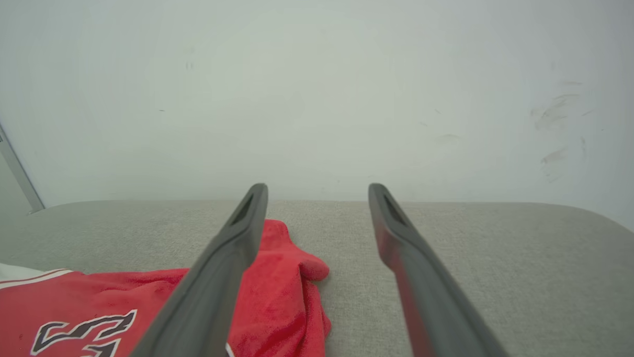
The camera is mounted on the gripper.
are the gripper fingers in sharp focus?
no, they look soft and blurry, especially toward the bottom of the photo.

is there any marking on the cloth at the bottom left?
yeah, it has bold black markings outlined in white.

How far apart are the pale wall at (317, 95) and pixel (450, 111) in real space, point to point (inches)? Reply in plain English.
That's roughly 10.6 inches.

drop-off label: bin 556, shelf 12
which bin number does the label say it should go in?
it should go in bin 556.

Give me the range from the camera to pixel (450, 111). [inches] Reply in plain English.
I'd estimate 19.8 inches.

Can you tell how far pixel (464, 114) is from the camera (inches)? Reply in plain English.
19.8 inches.

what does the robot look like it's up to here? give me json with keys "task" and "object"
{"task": "probably handling or folding cloth", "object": "red fabric item"}

